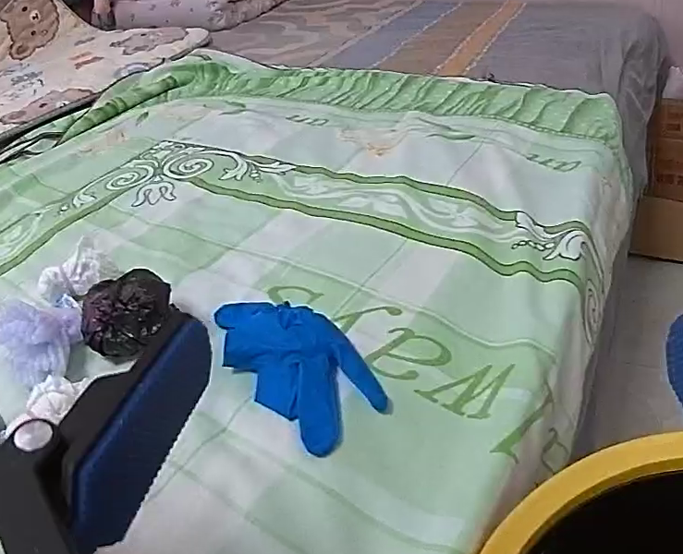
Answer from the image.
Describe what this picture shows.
A gripper reaches over a bed with a green and white patterned blanket, on which lie a blue glove-like item and several crumpled, bag-like bundles, with a yellow-rimmed dark object in the corner.
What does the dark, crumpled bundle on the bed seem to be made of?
Thin plastic, like a bag
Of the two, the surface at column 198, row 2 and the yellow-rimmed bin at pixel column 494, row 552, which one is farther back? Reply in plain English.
When the surface at column 198, row 2 and the yellow-rimmed bin at pixel column 494, row 552 are compared by camera distance, the farther is the surface at column 198, row 2.
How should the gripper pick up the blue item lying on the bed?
Pinch a raised fold and lift
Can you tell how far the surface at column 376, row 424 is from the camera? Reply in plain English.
From the viewpoint of this photo, the surface at column 376, row 424 is 36.7 centimeters away.
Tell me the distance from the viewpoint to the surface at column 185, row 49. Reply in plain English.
The estimated depth of the surface at column 185, row 49 from the camera is 120.2 centimeters.
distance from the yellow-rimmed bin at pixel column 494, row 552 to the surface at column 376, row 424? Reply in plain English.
The 3D distance between the yellow-rimmed bin at pixel column 494, row 552 and the surface at column 376, row 424 comes to 11.9 centimeters.
